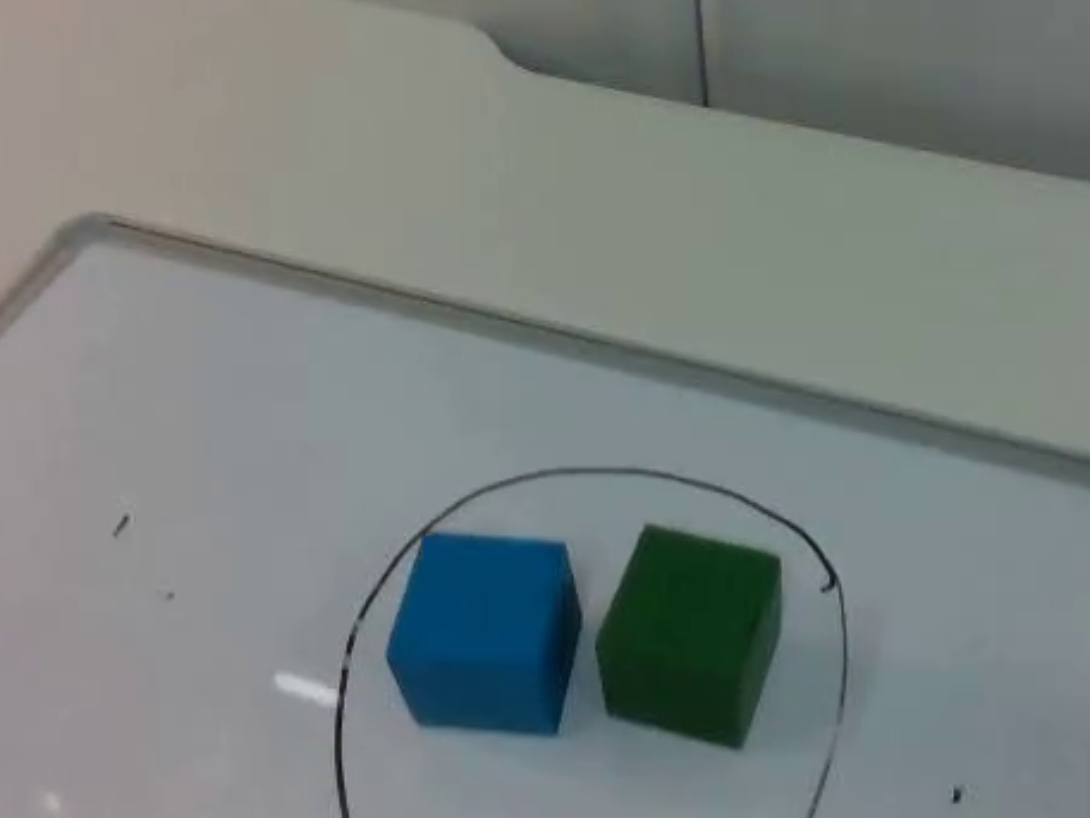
In the camera image, which one lacks the other on its right side: the green cube at <689, 635> or the small blue foam cube at <486, 623>?
the green cube

If this photo were flipped left to right, would the small blue foam cube at <486, 623> appear to the right or left of the green cube at <689, 635>?
right

